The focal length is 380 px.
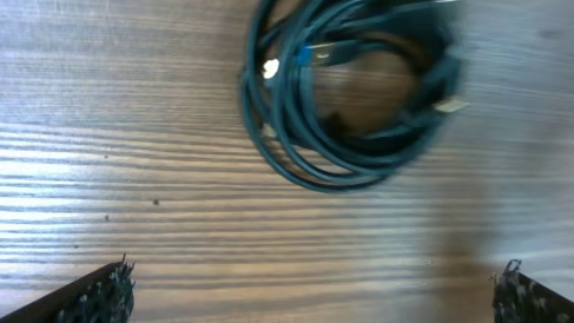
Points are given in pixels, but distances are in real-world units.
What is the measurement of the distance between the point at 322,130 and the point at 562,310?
0.165m

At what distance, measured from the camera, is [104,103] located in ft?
0.686

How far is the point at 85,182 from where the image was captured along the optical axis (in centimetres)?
22.9

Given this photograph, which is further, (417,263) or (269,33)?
(417,263)

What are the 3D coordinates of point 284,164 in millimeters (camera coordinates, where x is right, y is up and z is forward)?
(-1, -2, 240)

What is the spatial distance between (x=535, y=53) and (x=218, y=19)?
0.647 feet

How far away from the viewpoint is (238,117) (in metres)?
0.223

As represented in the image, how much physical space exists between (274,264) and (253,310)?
46 millimetres

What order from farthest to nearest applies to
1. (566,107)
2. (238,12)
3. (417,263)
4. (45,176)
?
(417,263)
(566,107)
(45,176)
(238,12)

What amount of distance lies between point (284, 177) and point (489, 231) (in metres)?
0.179

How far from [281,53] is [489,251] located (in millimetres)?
244

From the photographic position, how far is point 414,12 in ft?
0.644

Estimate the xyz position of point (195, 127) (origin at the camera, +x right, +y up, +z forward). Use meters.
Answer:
(-0.052, 0.019, 0.223)

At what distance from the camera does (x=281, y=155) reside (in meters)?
0.238

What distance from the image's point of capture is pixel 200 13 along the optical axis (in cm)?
19.5

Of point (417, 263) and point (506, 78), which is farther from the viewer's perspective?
point (417, 263)

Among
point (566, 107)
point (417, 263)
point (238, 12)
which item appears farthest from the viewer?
point (417, 263)

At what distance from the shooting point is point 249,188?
0.806 ft

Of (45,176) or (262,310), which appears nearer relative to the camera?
(45,176)

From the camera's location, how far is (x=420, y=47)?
0.216 meters

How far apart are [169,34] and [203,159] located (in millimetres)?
73

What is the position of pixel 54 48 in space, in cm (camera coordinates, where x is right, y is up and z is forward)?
(-11.3, 5.5, 19.4)

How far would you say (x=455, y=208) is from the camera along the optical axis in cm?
28.0
